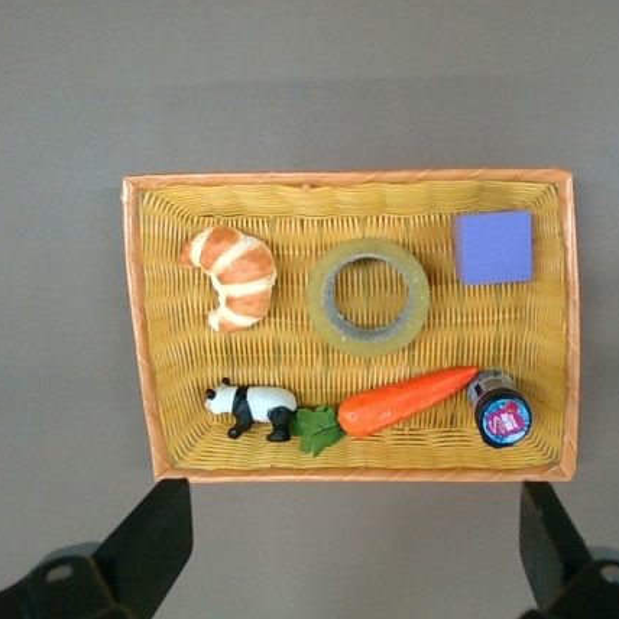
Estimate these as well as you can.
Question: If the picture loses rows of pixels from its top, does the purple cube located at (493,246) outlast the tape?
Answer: No.

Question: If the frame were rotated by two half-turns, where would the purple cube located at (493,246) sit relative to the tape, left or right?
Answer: Right.

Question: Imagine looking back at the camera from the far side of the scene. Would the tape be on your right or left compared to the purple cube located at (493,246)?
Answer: Right.

